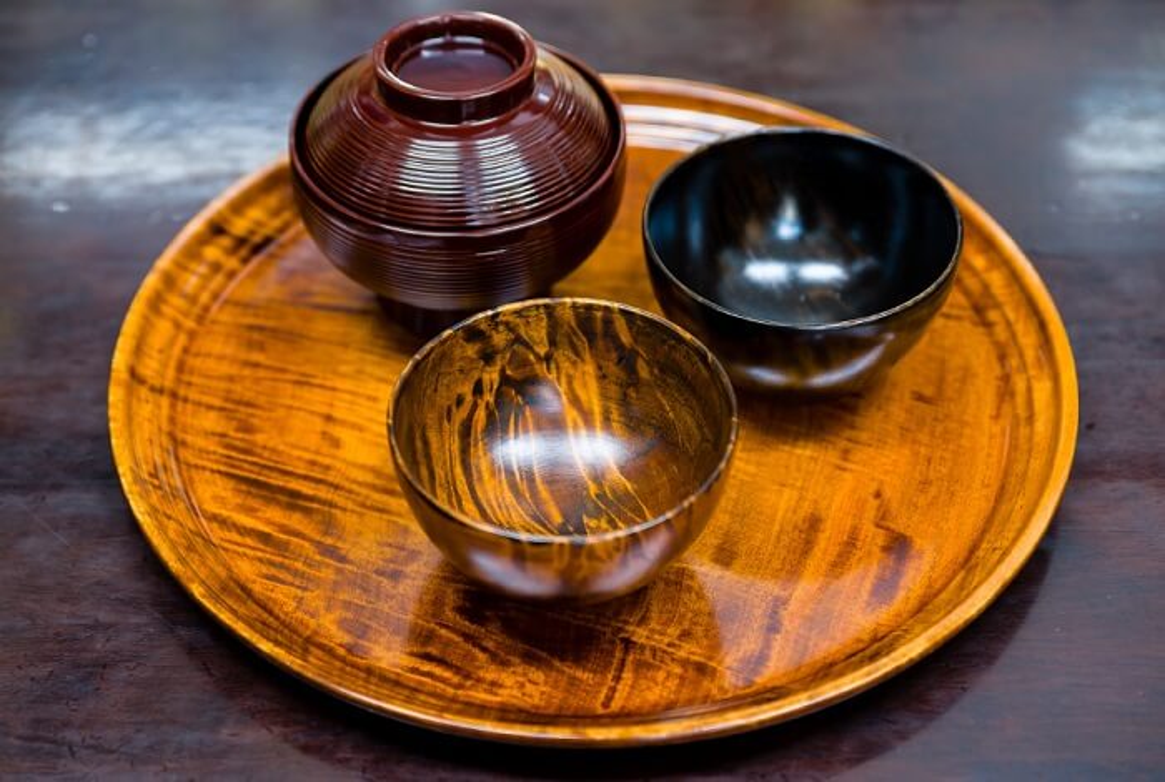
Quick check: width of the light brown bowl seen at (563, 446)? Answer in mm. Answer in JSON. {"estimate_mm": 120}
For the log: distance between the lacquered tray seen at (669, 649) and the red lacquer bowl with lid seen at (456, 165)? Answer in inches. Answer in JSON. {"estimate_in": 7.4}
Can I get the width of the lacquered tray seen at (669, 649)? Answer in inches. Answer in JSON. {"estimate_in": 12.9}
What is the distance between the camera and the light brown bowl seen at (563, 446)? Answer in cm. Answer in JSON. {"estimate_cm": 77.7}
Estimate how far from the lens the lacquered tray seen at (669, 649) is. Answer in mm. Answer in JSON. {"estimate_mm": 712}
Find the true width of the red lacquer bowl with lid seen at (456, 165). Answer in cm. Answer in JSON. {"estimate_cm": 11.9}
